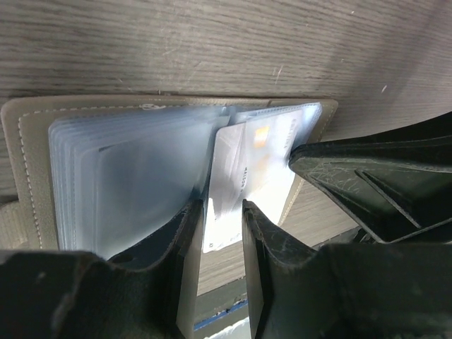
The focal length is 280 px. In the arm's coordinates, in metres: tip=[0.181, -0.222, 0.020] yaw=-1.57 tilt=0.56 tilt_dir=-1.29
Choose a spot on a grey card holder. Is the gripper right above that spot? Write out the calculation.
Grey card holder: at (27, 116)
Where the gripper would land: (220, 204)
Gap right in the picture ≈ -0.063 m
Gap up in the picture ≈ 0.069 m
Picture right, in the arm's axes = (cos(yaw), sin(yaw)) = (cos(-1.57), sin(-1.57)) = (0.001, -1.000)
Picture up, in the arm's axes = (-sin(yaw), cos(yaw)) = (1.000, 0.001)
Move = gap right × picture right + gap up × picture up = -0.063 × (0.001, -1.000) + 0.069 × (1.000, 0.001) = (0.069, 0.063) m
Goal = tip + move = (0.181, -0.222) + (0.069, 0.063) = (0.250, -0.159) m
Length of the move = √(0.069² + 0.063²) = 0.093 m
Lined up (within 0.02 m)? 0.093 ≥ 0.02, so no
